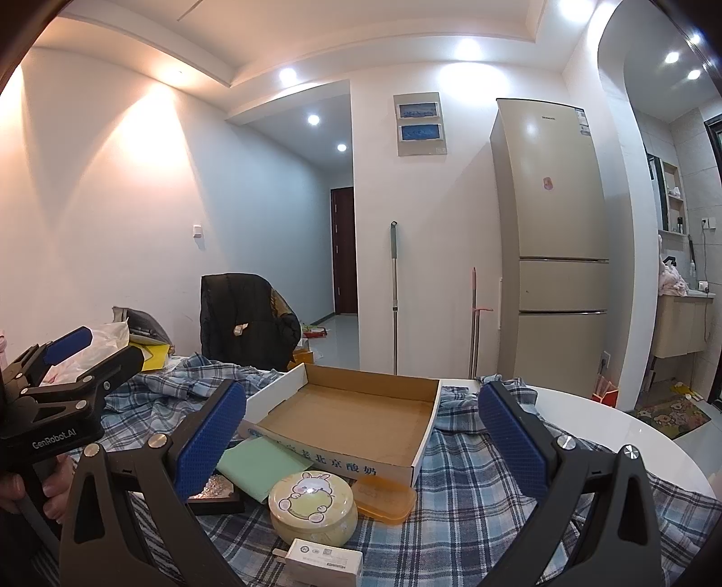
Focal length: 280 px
**How far does the spot at pixel (394, 446) sit from the checked cloth located at (469, 474)? Roughly is fine.**
0.1 meters.

**Which is further into the scene, the spot at pixel (472, 258) or the checked cloth located at (469, 474)?
Options: the spot at pixel (472, 258) | the checked cloth located at (469, 474)**
the spot at pixel (472, 258)

**Depth-wise, the spot at pixel (584, 233) or the spot at pixel (247, 320): which comes first?
Options: the spot at pixel (247, 320) | the spot at pixel (584, 233)**
the spot at pixel (584, 233)

**Where along the depth axis is the spot at pixel (416, 77), counting from the camera?
Options: 1.5 meters | 0.7 meters | 3.1 meters | 0.3 meters**
1.5 meters

**So is the spot at pixel (452, 293) further from the camera than 4 meters, would you say?
Options: No | Yes**
No

**The spot at pixel (247, 320) and the spot at pixel (584, 233): distance?
Options: 1.8 meters | 0.9 meters**
1.8 meters

